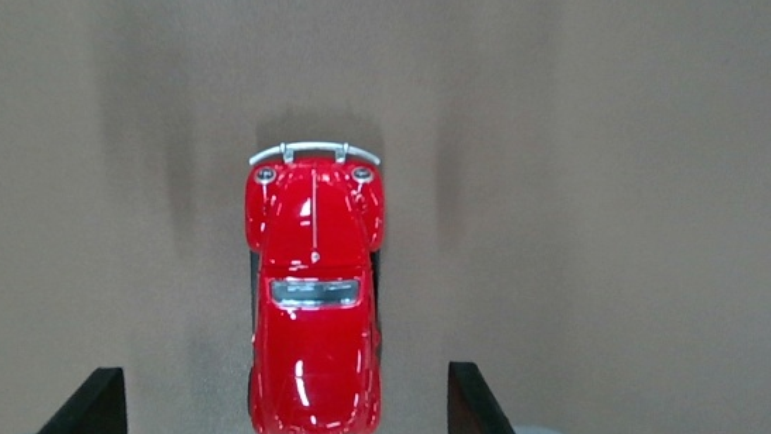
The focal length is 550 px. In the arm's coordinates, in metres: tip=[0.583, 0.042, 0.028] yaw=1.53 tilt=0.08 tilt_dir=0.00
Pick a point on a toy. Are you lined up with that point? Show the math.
Toy: at (315, 205)
Spot straight below the gripper: (290, 376)
Error right in the image ≈ 0.009 m
Error up in the image ≈ 0.051 m
Image right, in the arm's axes = (cos(yaw), sin(yaw)) = (cos(1.53), sin(1.53)) = (0.041, 0.999)
Image up, in the arm's axes = (-sin(yaw), cos(yaw)) = (-0.999, 0.041)
Move = error right × image right + error up × image up = 0.009 × (0.041, 0.999) + 0.051 × (-0.999, 0.041) = (-0.051, 0.011) m
New position = tip + move = (0.583, 0.042) + (-0.051, 0.011) = (0.532, 0.053) m
Distance to move = √((-0.051)² + 0.011²) = 0.052 m
Lined up (within 0.02 m)? 0.052 ≥ 0.02, so no
